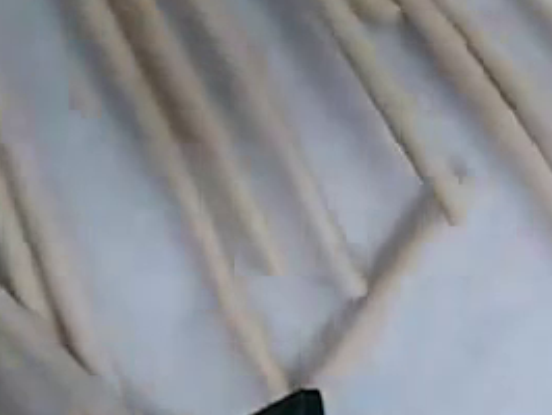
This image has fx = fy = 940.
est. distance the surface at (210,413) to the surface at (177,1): 0.08 m
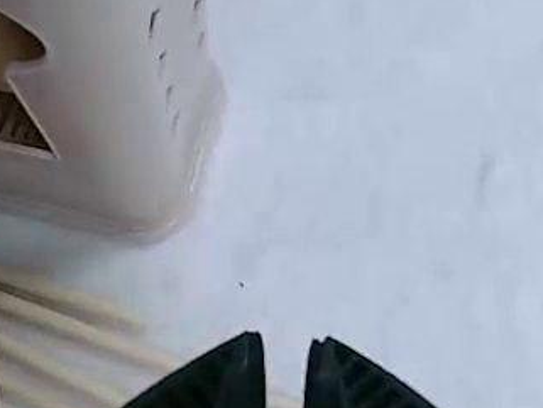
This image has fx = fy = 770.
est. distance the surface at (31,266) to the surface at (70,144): 0.08 m
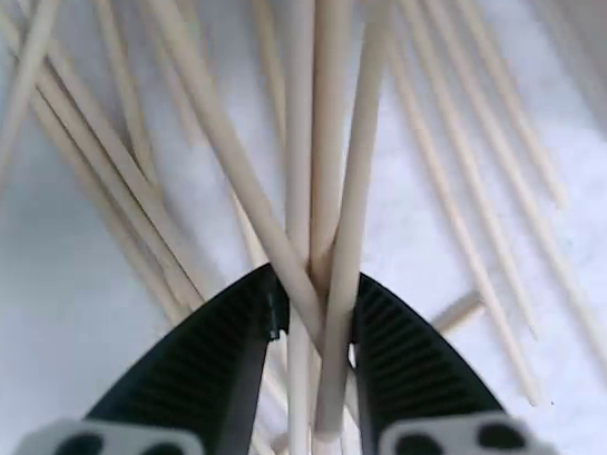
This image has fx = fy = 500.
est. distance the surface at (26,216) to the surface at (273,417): 0.12 m
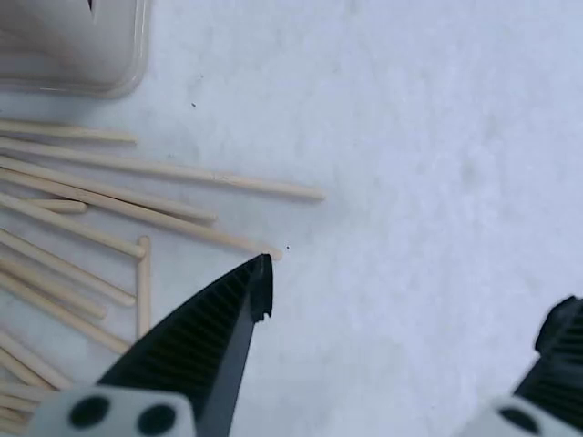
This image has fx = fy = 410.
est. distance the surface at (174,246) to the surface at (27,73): 0.10 m
